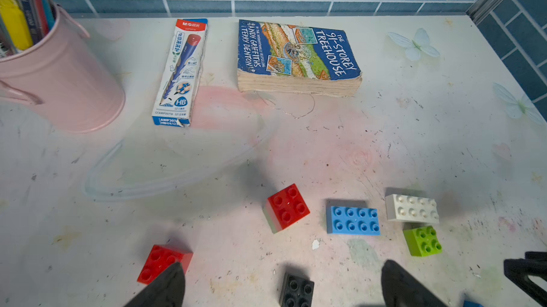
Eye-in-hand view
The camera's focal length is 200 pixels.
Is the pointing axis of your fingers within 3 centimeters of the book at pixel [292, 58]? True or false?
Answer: False
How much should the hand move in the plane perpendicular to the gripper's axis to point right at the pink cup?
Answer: Left: 23 centimeters and up: 6 centimeters
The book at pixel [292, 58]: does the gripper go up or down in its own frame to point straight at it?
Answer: Up
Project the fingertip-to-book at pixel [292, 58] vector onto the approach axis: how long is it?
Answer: 30 centimeters
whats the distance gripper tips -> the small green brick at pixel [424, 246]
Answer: 25 centimeters
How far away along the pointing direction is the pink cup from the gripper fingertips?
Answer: 15 centimeters
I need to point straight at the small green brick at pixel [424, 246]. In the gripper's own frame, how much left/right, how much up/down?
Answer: Right: 18 centimeters and down: 13 centimeters
